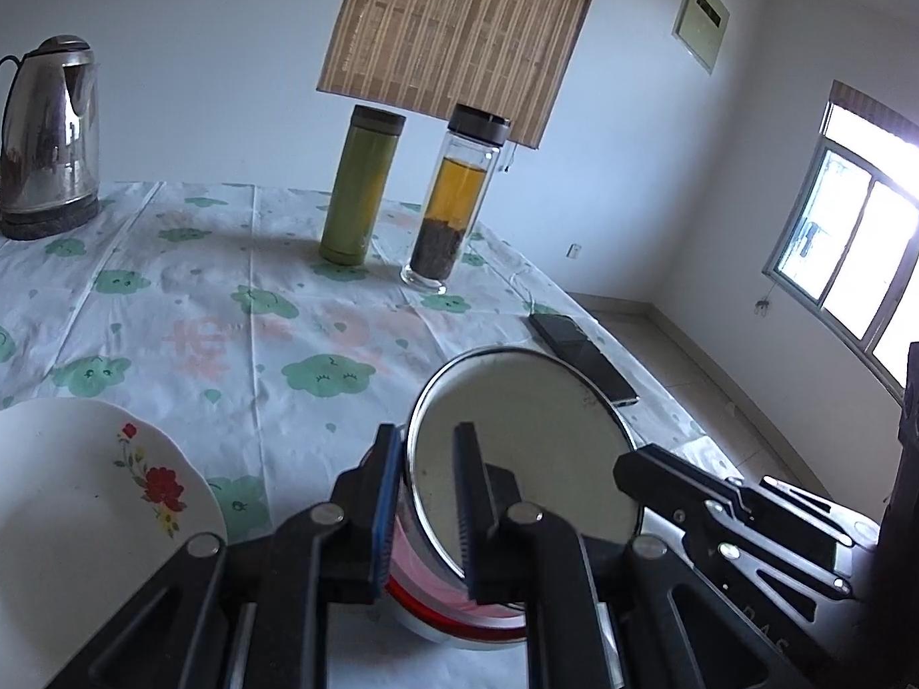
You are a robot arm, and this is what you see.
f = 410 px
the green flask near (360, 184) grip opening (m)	0.057
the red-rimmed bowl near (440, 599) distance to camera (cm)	12.4
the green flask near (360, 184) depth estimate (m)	0.426
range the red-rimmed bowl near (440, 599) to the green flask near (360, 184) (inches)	16.0
